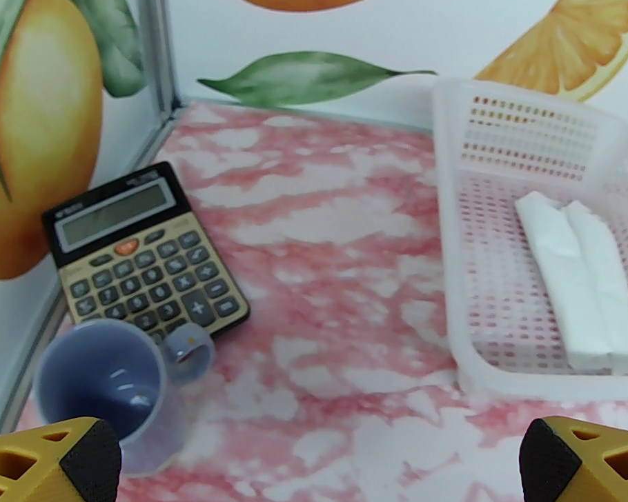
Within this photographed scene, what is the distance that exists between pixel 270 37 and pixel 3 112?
1.126 ft

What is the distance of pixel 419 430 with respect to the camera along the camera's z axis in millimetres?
331

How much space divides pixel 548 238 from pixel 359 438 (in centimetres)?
26.5

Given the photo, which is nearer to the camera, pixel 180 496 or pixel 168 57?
pixel 180 496

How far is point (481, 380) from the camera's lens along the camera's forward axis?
254 millimetres

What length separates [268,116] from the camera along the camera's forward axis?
1.882ft

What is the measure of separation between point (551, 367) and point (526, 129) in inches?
10.57

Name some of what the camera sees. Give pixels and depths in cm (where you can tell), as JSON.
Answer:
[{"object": "white mesh basket", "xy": [531, 134]}, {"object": "blue mug", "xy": [110, 378], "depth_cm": 30.5}, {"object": "calculator", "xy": [148, 254], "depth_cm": 39.4}]

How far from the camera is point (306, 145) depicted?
1.762ft

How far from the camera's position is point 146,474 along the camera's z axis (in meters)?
0.280

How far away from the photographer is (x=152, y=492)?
0.289 metres

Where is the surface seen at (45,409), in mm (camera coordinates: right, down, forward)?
(-163, 99, 234)

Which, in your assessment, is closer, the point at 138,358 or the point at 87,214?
the point at 138,358

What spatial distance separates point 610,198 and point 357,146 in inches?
12.48

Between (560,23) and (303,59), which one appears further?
(303,59)

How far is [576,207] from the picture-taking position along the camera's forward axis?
464 millimetres

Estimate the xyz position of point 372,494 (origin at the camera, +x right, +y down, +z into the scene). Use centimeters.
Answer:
(4.1, 17.6, 29.9)

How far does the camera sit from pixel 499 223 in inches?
18.20
